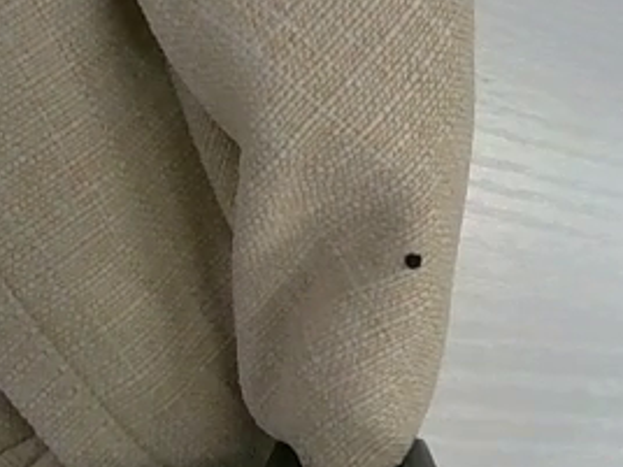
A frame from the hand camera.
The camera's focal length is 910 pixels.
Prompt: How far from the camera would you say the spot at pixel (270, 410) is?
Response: 13 cm

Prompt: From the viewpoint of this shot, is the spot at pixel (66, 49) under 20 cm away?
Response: yes

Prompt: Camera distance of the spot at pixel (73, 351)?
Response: 14 cm

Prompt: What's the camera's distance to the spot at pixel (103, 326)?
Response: 14 cm

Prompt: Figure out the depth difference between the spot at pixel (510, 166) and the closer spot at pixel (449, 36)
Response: 3 cm

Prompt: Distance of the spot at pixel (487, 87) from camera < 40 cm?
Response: yes

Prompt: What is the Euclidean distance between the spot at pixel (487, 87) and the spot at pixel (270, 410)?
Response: 7 cm

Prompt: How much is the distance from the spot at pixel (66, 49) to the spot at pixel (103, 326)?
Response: 4 cm

